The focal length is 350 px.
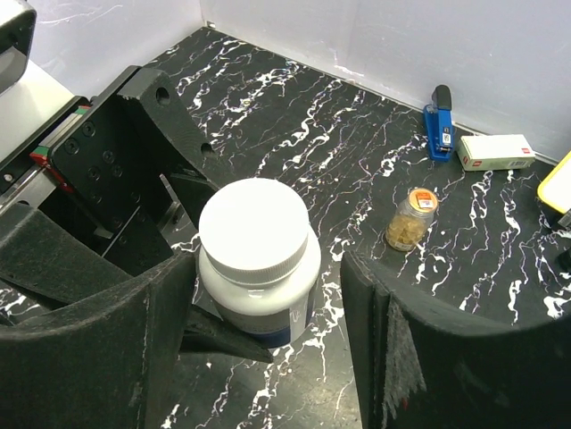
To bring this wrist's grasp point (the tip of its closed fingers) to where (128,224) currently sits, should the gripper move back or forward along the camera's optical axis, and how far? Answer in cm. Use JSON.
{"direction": "forward", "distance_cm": 2.0}

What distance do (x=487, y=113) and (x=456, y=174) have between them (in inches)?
6.67

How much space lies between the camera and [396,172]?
608 millimetres

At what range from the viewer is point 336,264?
19.91 inches

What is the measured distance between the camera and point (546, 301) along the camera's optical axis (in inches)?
19.05

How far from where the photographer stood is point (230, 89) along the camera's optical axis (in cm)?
72.1

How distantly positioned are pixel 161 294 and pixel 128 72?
10.3cm

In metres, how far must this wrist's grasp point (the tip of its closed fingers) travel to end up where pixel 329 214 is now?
0.411

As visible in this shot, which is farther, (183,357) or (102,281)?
(183,357)

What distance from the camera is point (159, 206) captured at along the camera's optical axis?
191mm

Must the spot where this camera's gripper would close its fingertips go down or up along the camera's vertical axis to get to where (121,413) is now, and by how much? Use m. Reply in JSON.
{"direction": "down", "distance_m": 0.028}

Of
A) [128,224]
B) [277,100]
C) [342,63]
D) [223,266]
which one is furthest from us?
[342,63]

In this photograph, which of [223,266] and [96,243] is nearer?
[223,266]

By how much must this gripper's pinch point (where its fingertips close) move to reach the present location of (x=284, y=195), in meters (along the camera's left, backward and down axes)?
(-0.007, 0.021, -0.025)

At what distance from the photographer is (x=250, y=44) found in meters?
0.818

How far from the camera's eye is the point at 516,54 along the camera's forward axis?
58.2 centimetres

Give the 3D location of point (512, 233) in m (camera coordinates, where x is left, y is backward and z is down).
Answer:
(-0.355, -0.545, 0.025)

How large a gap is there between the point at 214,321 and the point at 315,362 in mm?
313

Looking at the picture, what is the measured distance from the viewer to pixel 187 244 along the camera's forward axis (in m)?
0.514

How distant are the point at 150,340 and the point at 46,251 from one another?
0.166ft

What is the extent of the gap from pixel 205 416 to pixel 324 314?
185mm

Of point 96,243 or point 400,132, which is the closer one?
point 96,243

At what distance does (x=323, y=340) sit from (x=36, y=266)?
38.3 centimetres

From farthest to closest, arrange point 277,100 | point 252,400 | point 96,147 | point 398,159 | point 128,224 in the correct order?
point 277,100 > point 398,159 > point 252,400 > point 128,224 > point 96,147

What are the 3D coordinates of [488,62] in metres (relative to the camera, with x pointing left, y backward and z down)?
(-0.356, -0.611, -0.274)

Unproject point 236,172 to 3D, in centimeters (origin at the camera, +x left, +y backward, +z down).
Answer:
(8.4, -59.6, -7.8)

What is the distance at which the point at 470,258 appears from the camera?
0.518 m
